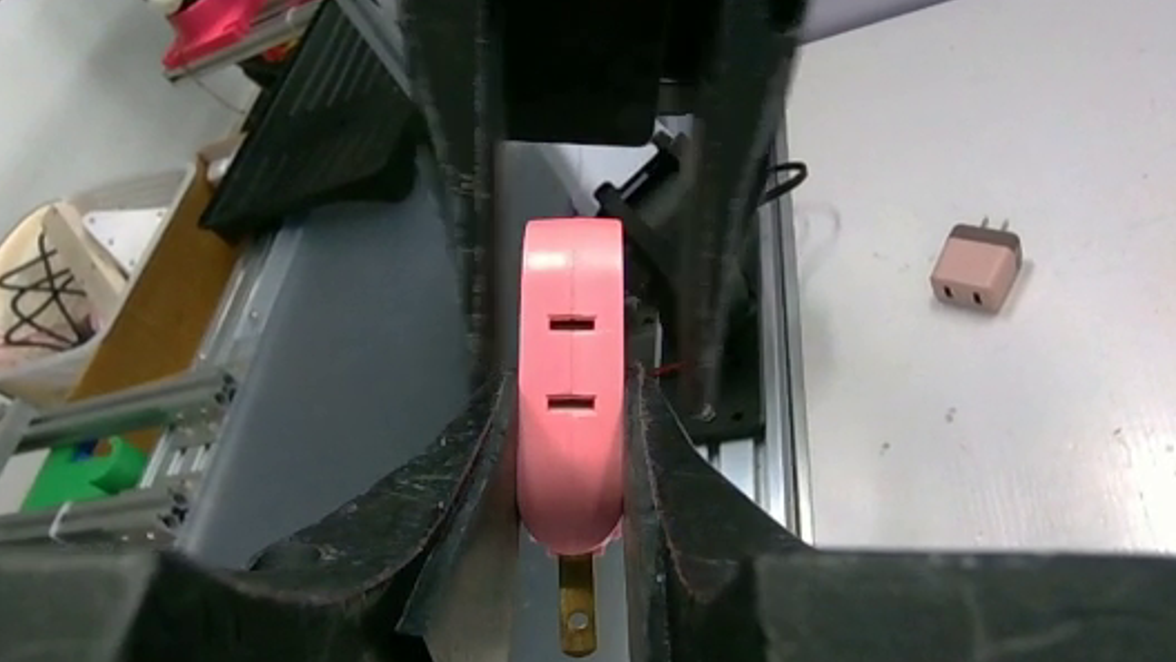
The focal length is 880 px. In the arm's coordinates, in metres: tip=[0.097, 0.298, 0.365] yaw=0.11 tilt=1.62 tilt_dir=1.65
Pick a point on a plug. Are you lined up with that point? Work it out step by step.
Plug: at (981, 259)
Going straight down, the gripper lands at: (574, 391)
Gap right in the picture ≈ 0.104 m
Gap up in the picture ≈ 0.285 m
Picture right, in the arm's axes = (cos(yaw), sin(yaw)) = (cos(0.11), sin(0.11)) = (0.994, 0.110)
Picture up, in the arm's axes = (-sin(yaw), cos(yaw)) = (-0.110, 0.994)
Move = gap right * picture right + gap up * picture up = 0.104 * (0.994, 0.110) + 0.285 * (-0.110, 0.994) = (0.072, 0.295) m
New position = tip + move = (0.097, 0.298) + (0.072, 0.295) = (0.169, 0.593) m
Length of the move = sqrt(0.072^2 + 0.295^2) = 0.304 m
Lined up (within 0.02 m)? 0.304 >= 0.02, so no
